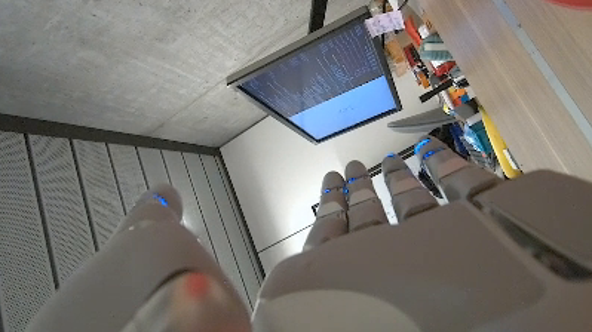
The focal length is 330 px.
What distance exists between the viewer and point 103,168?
175.3 cm

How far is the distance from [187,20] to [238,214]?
5.084 feet

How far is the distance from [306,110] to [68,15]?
2.980ft

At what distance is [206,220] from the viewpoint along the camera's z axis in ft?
7.51

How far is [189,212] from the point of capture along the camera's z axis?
2164mm

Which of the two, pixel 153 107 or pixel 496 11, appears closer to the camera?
pixel 496 11

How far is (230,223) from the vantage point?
251.0 cm

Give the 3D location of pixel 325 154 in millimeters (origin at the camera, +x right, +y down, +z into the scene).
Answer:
(224, -83, 2477)

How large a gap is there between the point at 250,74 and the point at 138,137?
1.53m

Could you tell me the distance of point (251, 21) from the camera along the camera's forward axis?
1584 mm

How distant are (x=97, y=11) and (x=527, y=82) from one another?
4.447 feet

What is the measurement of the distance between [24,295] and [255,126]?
5.794 ft

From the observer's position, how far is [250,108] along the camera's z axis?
2.43 metres

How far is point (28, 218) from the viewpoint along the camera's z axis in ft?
4.47

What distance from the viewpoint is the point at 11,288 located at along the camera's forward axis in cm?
122.8

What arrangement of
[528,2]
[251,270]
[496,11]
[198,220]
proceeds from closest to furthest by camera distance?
[528,2]
[496,11]
[198,220]
[251,270]

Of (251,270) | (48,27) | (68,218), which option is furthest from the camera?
(251,270)

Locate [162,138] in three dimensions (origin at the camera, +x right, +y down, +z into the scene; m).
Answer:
(-0.901, -0.175, 2.222)

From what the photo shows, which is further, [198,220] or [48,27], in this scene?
[198,220]

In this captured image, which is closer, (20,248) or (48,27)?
(48,27)

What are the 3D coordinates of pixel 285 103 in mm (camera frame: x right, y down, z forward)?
(-30, -170, 947)

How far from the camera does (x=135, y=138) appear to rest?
2.02 m

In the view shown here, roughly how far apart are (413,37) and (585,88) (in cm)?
69.5
